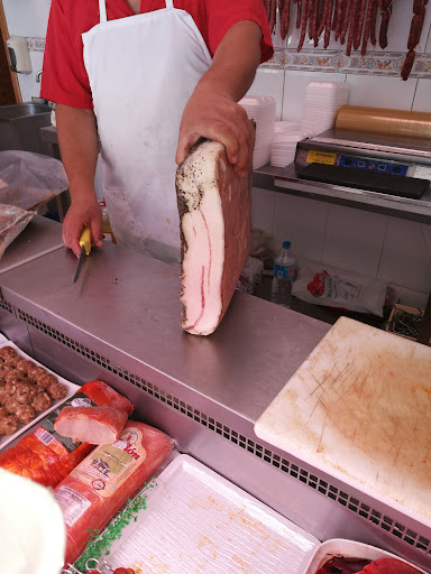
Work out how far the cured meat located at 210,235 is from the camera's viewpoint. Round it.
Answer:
87 cm
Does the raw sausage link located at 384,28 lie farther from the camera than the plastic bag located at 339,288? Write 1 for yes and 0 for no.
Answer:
0
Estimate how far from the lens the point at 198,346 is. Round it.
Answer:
93 cm
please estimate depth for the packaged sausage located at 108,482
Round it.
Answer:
94 cm
